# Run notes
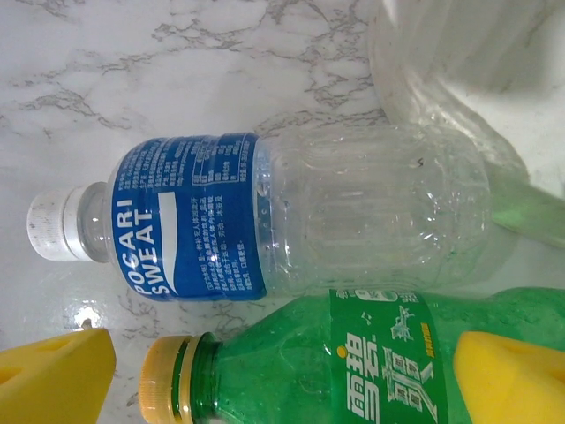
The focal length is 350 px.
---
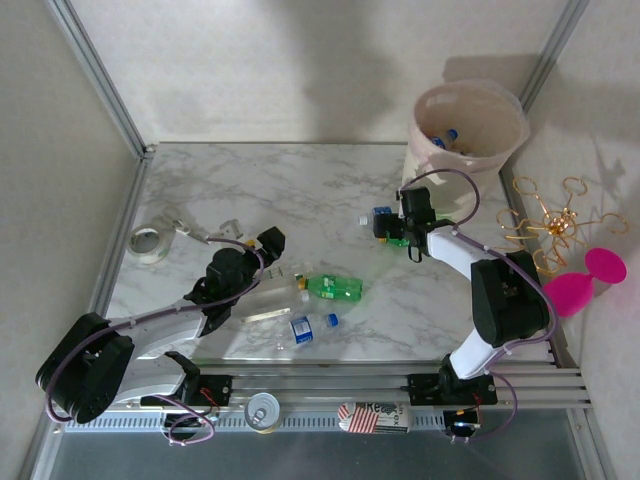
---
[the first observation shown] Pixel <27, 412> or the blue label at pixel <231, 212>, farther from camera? The blue label at pixel <231, 212>.
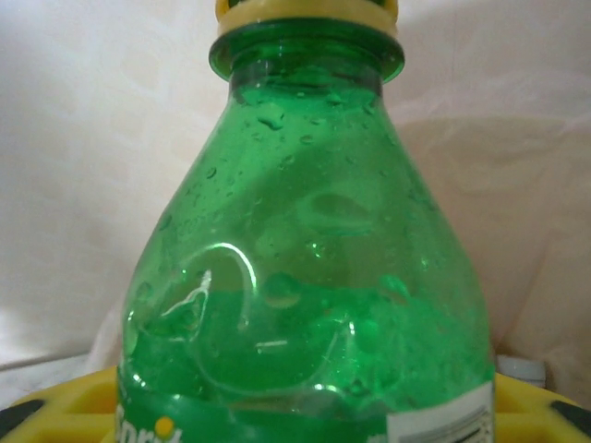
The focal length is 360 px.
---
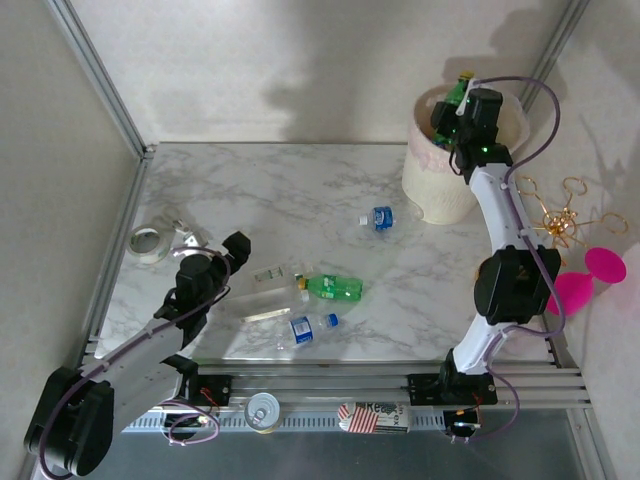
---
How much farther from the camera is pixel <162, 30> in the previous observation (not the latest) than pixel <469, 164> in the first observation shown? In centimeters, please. 11.8cm.
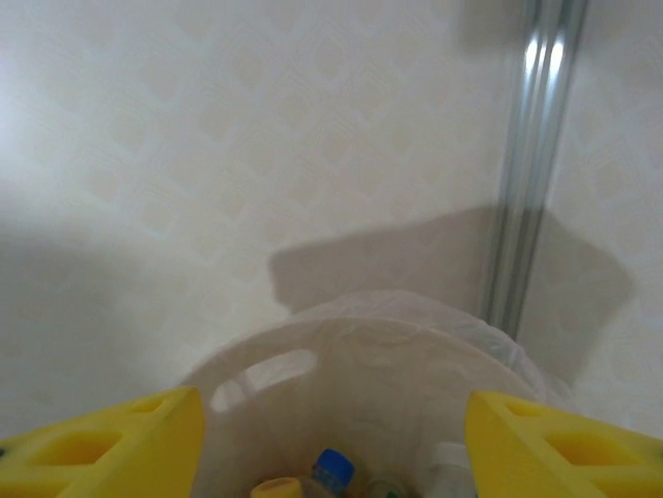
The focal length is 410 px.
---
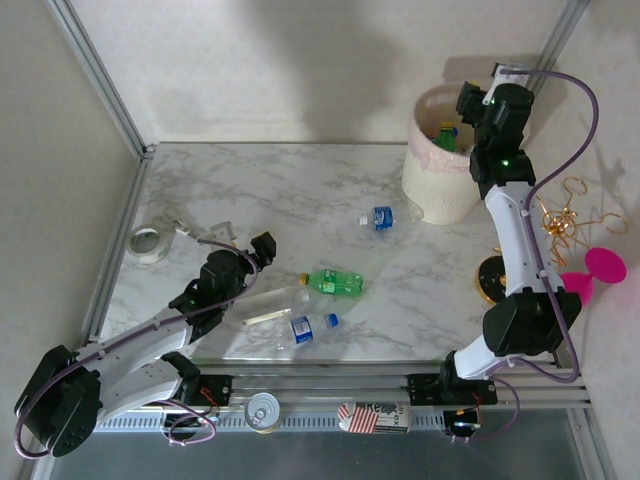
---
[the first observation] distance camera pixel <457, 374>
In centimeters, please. 9.4cm.
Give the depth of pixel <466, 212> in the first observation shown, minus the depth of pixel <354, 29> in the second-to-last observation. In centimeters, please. -19.6cm.
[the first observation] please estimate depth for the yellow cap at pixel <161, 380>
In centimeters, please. 11.6cm.
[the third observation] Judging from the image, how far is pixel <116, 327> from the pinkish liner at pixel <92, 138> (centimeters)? 29.6cm.
